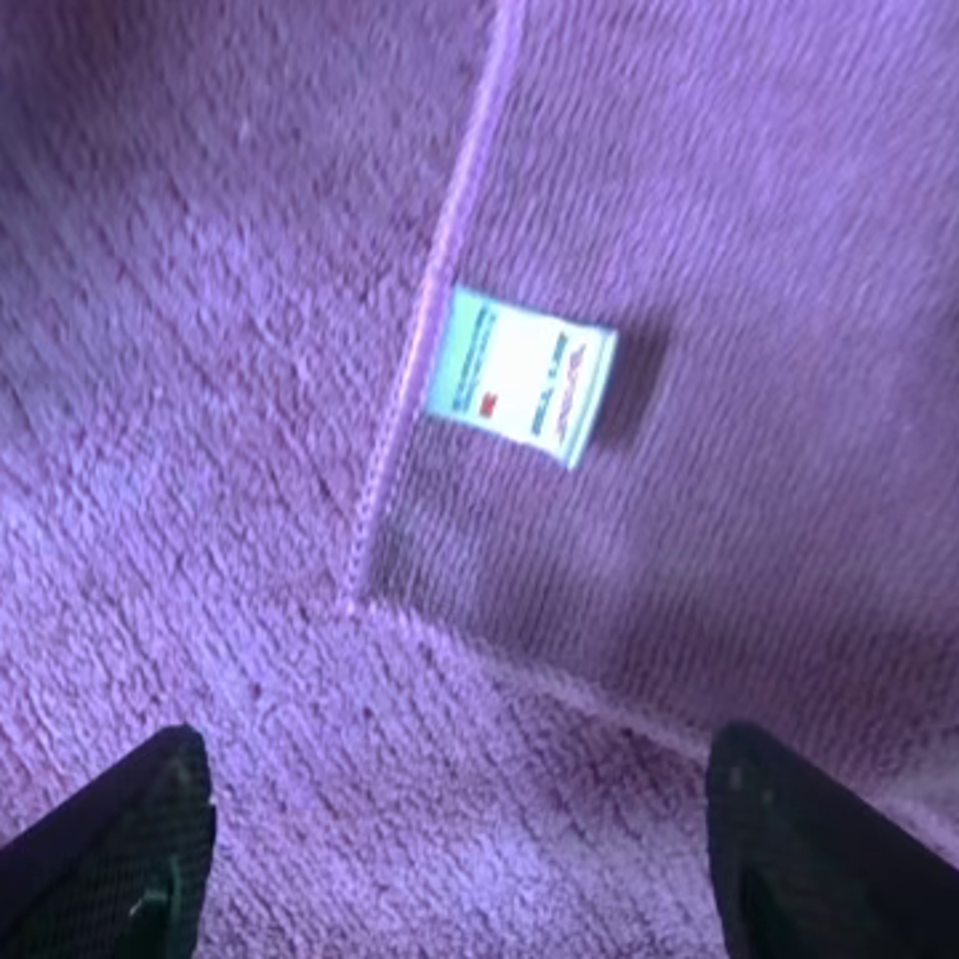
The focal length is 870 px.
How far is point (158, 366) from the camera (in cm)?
15.3
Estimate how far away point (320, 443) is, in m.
0.154
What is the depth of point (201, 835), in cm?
9.3
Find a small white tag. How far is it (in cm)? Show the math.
Pixel: (531, 376)
Endpoints: (439, 356), (601, 402)
Span in the image = sqrt((601 - 439)**2 + (402 - 356)**2) = 168 px
True span ~ 2.9 cm
Depth = focal length * true span / span in the image = 870 * 2.9 / 168 = 15.0 cm
